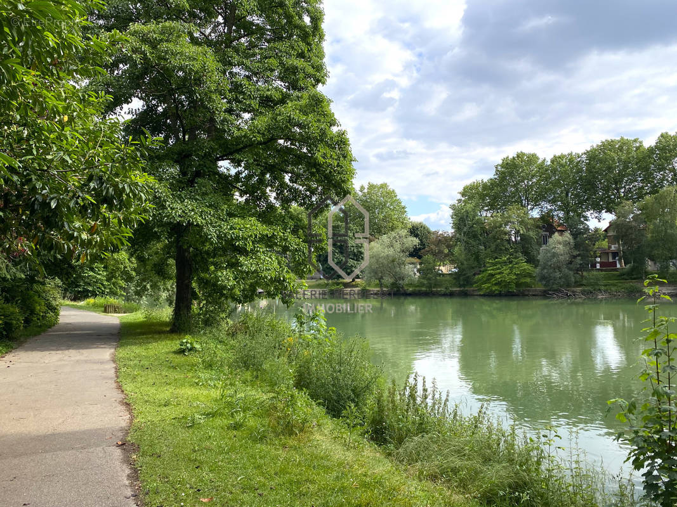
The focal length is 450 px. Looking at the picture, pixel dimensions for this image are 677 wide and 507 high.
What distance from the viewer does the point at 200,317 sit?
13641mm

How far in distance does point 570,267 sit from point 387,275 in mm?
18041

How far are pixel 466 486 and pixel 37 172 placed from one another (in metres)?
5.24

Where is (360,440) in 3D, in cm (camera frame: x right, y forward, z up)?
(28, 573, -236)

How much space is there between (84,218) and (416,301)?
42.3 m

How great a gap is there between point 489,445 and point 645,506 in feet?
6.24

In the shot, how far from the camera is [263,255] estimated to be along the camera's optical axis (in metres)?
11.9

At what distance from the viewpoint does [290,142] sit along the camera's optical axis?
13398mm

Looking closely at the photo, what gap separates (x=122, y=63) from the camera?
12.6 metres

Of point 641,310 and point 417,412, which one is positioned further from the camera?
point 641,310

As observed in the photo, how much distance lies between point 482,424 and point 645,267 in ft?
159

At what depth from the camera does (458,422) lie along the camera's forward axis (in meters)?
6.73

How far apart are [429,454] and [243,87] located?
11.2m

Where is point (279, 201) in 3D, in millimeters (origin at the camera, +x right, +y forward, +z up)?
(-2013, 15508, 1764)

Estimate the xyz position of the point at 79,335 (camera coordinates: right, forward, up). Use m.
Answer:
(-7.88, 13.84, -2.50)

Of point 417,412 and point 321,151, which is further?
point 321,151

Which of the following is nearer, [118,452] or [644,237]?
[118,452]

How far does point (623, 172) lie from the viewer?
54.9m

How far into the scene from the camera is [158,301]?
26.4 meters

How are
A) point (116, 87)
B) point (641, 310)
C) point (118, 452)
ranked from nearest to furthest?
1. point (118, 452)
2. point (116, 87)
3. point (641, 310)

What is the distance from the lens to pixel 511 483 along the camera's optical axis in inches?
199

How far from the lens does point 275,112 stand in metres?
12.4

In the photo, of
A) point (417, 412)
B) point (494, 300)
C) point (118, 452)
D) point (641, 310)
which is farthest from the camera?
point (494, 300)
